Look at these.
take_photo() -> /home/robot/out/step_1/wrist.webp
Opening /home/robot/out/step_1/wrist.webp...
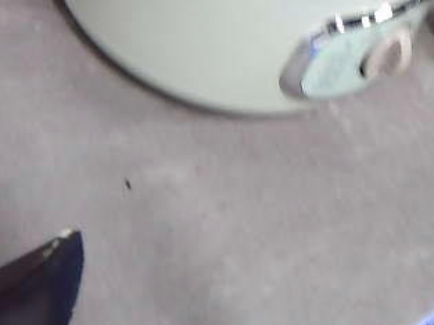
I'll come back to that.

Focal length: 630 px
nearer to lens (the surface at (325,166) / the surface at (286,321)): the surface at (286,321)
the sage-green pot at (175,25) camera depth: 332 millimeters
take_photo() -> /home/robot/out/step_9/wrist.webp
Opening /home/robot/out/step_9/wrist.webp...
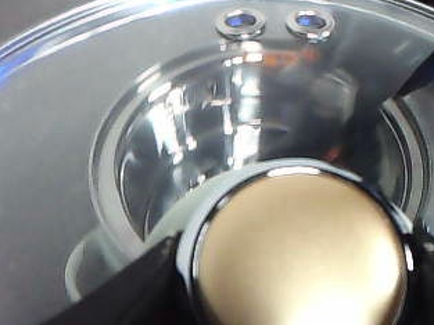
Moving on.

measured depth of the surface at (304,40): 198 millimeters
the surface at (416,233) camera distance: 122 millimeters
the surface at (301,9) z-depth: 196 millimeters
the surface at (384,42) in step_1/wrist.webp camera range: 346 millimeters
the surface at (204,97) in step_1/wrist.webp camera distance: 377 millimeters
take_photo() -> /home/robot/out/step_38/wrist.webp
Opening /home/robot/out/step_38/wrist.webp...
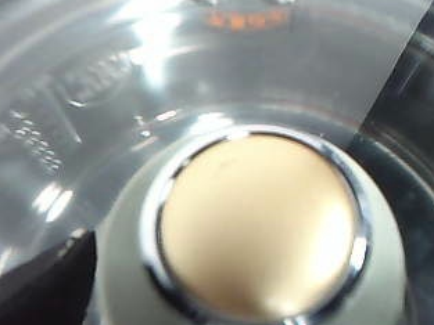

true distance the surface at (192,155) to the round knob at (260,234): 23 millimeters
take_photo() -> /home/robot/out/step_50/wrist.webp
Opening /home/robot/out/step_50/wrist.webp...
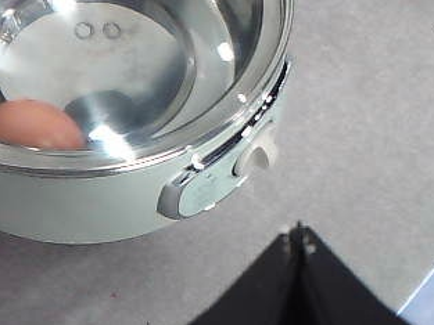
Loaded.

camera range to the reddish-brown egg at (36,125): 346 millimeters
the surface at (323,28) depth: 528 millimeters
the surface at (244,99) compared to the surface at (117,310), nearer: the surface at (244,99)
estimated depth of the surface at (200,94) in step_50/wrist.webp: 416 millimeters
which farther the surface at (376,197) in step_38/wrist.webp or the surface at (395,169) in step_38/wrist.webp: the surface at (395,169) in step_38/wrist.webp
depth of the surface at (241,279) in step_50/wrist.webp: 106 millimeters
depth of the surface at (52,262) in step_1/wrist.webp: 120 millimeters
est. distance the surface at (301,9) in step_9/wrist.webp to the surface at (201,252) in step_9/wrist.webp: 111 millimeters
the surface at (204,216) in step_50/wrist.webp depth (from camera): 455 millimeters
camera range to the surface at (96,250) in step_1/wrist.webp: 356 millimeters
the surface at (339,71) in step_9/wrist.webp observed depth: 203 millimeters
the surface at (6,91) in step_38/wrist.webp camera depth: 205 millimeters
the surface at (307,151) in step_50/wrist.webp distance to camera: 482 millimeters
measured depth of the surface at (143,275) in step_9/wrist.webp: 110 millimeters
